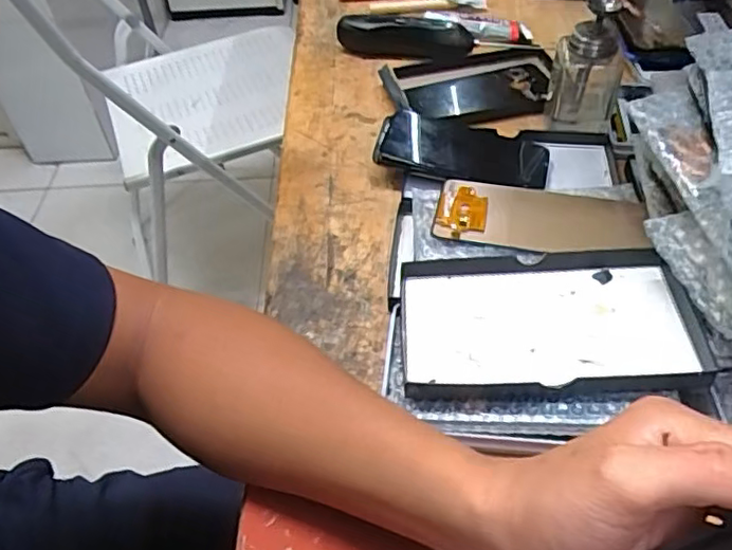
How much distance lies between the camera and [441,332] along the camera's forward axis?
1.375 feet

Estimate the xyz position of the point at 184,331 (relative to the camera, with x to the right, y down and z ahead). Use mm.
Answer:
(-103, 32, 361)

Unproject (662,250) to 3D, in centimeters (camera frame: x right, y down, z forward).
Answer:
(18.3, -1.5, 39.3)

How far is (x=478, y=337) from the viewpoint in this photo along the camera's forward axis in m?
0.415

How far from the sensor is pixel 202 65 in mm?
1169

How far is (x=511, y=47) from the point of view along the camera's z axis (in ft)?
2.173

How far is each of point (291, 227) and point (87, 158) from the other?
1201 mm

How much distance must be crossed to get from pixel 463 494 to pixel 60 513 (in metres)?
0.398

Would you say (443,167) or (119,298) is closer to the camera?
(119,298)

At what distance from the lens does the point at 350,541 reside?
0.349m

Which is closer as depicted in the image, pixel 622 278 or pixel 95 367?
pixel 95 367

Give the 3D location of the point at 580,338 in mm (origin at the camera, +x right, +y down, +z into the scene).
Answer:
(137, 41, 408)

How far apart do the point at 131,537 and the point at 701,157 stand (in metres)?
0.501

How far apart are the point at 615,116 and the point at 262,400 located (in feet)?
1.401

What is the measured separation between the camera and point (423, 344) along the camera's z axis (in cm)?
41.4

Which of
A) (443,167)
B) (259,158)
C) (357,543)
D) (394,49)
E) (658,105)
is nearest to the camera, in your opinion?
(357,543)

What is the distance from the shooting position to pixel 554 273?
44.0 cm

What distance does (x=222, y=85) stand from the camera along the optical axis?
1130 mm

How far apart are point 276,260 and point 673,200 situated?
0.292 metres

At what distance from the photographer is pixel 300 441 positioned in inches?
12.72

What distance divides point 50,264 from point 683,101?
398 millimetres

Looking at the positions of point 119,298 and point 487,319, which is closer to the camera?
point 119,298

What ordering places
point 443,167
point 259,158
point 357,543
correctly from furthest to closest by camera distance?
point 259,158 > point 443,167 > point 357,543
